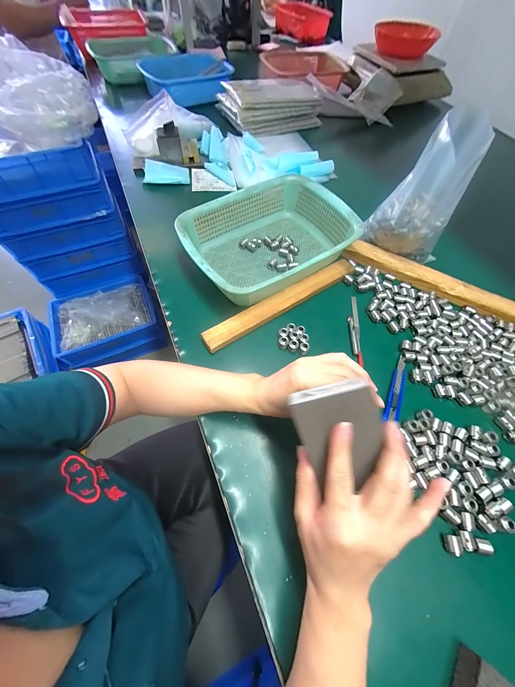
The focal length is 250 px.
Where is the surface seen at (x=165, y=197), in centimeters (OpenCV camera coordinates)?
(-23.2, -36.7, 61.9)

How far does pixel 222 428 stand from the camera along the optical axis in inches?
13.28

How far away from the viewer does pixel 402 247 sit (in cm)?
47.1

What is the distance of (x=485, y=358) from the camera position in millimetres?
397

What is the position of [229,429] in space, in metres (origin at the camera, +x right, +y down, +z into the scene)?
(-0.038, 0.118, 0.337)

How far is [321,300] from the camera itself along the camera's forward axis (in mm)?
472

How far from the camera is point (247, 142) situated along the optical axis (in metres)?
0.689

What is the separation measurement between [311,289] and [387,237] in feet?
0.586

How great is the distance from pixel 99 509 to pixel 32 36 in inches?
83.33

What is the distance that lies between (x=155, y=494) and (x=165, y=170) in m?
0.689

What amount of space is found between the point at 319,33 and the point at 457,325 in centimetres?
157.9

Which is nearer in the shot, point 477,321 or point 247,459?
point 247,459

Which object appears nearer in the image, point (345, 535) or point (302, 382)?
point (345, 535)

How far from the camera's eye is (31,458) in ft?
0.697

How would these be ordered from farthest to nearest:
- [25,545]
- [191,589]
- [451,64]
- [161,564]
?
[451,64] > [191,589] > [161,564] > [25,545]

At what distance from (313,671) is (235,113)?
1.049 metres

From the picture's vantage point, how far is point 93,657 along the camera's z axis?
150 mm

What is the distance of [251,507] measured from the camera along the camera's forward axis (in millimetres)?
295

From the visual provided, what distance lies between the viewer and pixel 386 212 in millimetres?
457

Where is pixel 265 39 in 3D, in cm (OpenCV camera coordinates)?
(3.6, -134.2, 108.3)

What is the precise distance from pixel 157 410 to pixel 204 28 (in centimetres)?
173.6

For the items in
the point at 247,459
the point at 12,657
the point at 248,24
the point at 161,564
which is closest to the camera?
the point at 12,657
